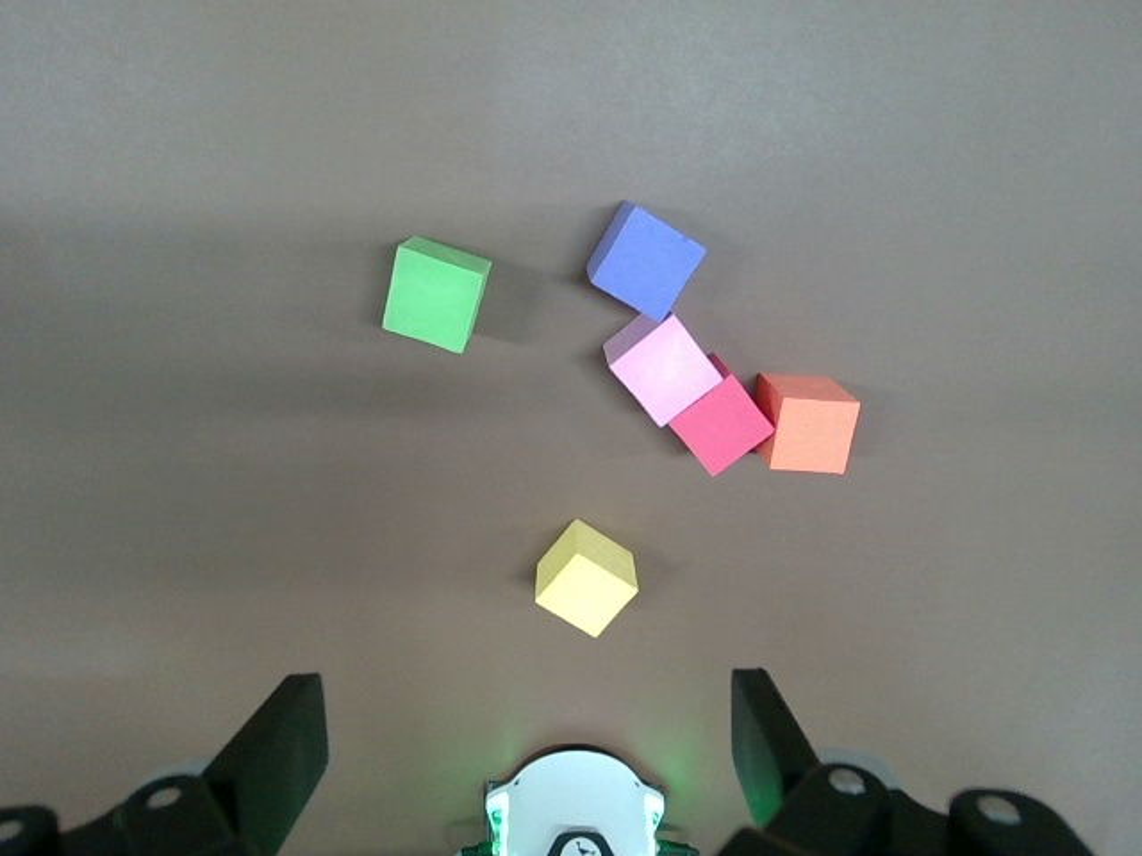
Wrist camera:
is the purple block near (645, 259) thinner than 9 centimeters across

Yep

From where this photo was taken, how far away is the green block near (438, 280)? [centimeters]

I'd estimate 47.1 centimeters.

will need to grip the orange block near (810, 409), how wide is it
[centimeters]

I'd put it at 6.3 centimeters.

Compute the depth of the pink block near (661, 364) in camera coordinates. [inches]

That's 19.6 inches.

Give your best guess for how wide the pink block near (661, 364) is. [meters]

Maybe 0.057 meters.

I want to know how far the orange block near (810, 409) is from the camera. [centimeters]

I'd estimate 51.5 centimeters.

